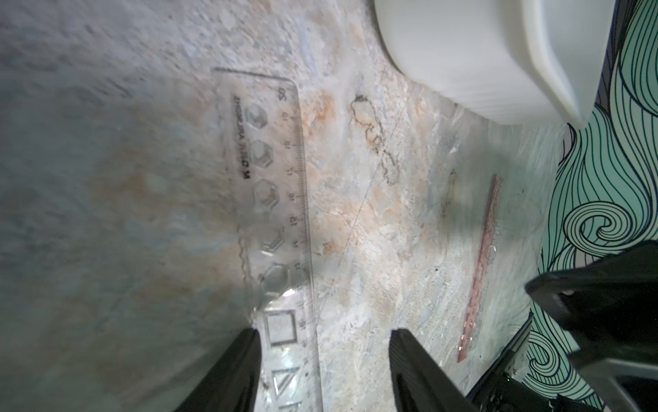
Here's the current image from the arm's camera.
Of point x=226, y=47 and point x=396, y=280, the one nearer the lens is point x=226, y=47.
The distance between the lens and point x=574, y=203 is 54.7 cm.
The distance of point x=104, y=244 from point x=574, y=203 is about 81.5 cm.
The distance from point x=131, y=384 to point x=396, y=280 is 14.5 cm.
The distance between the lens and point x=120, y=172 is 6.5 cm.
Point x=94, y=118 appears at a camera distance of 6.1 cm.
